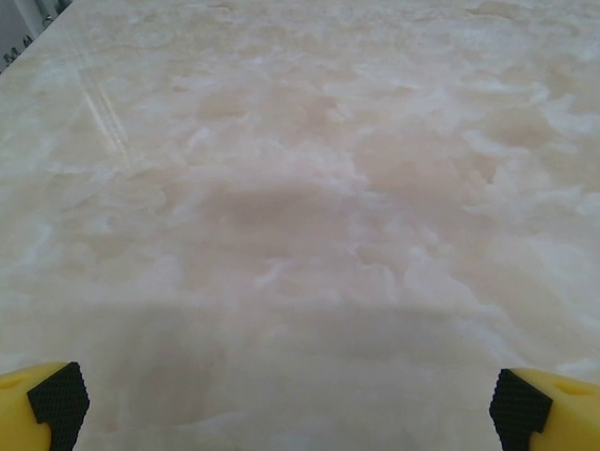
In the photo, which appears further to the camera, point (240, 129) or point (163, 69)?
point (163, 69)

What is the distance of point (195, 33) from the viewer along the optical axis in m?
0.327

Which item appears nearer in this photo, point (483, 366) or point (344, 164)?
point (483, 366)

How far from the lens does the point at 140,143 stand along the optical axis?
24.3 centimetres

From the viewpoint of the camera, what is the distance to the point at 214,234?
19.6 cm

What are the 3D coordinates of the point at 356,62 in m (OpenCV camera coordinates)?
(0.038, -0.110, 0.286)

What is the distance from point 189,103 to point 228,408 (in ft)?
0.628

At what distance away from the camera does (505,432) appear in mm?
91

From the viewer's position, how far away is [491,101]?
25.0 centimetres

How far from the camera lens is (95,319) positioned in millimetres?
170

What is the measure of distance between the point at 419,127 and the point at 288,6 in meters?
0.182

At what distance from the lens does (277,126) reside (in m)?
0.246

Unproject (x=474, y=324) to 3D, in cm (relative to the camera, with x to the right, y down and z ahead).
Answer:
(6.7, 3.8, 16.2)

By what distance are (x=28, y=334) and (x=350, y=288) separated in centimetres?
13.4

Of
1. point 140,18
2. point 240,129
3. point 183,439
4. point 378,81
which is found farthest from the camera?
point 140,18

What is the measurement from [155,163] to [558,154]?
0.702 feet

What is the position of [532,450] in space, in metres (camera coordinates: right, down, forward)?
(0.045, 0.044, 0.081)

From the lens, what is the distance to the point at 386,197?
0.206m

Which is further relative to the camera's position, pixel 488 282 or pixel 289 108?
pixel 289 108

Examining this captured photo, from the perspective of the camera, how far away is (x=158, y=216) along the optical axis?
205 mm

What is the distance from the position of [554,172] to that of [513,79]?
8.3 cm

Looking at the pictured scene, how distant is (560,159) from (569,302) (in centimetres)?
8.6

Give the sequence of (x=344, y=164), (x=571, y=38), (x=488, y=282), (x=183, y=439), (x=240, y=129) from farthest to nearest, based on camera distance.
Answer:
(x=571, y=38) → (x=240, y=129) → (x=344, y=164) → (x=488, y=282) → (x=183, y=439)
